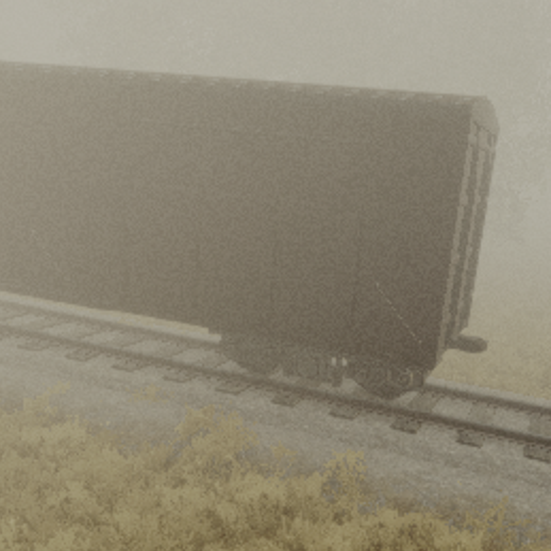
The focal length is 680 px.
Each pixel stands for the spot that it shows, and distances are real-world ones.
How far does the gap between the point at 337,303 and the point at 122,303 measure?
3.84 metres

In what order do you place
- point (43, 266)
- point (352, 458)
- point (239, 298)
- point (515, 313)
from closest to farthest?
point (352, 458), point (239, 298), point (43, 266), point (515, 313)

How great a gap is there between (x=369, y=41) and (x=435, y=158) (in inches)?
958

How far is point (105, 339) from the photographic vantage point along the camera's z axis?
564 inches

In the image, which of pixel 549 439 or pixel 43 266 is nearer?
pixel 549 439

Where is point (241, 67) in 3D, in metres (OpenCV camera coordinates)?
(-1.35, -9.22, 32.97)

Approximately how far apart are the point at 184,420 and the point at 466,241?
17.0 feet

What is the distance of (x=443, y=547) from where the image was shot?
24.4 feet

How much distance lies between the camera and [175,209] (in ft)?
36.8

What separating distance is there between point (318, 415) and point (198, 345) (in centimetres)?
401

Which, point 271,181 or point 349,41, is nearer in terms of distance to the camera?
point 271,181

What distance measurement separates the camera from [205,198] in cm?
1098

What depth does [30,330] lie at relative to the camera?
44.8 feet

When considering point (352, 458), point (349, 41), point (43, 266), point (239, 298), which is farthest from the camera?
point (349, 41)

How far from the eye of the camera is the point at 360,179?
391 inches

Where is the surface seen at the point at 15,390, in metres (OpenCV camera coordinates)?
(-4.24, 1.96, 11.59)

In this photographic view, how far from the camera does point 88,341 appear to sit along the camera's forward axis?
43.4ft

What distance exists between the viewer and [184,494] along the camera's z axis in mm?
8313

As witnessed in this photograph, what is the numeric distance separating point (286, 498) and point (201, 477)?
1373 mm

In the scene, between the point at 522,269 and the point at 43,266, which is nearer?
the point at 43,266

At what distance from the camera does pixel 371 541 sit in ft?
25.0

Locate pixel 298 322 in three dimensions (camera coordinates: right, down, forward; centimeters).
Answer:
(40, 77, 1058)

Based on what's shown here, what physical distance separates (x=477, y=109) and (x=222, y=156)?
12.5 feet
